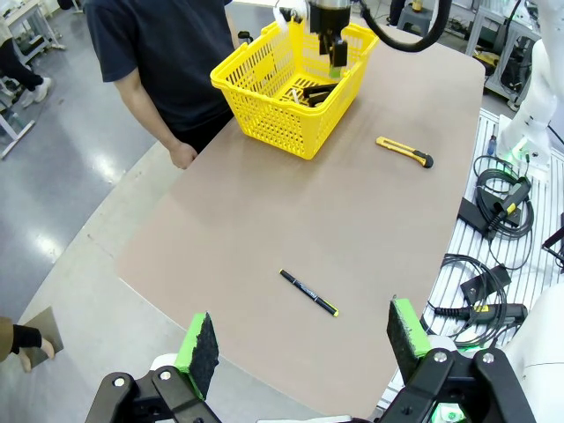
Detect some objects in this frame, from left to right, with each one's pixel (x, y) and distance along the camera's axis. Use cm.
yellow plastic basket: [263, 81], 74.7 cm
yellow utility knife: [425, 159], 68.4 cm

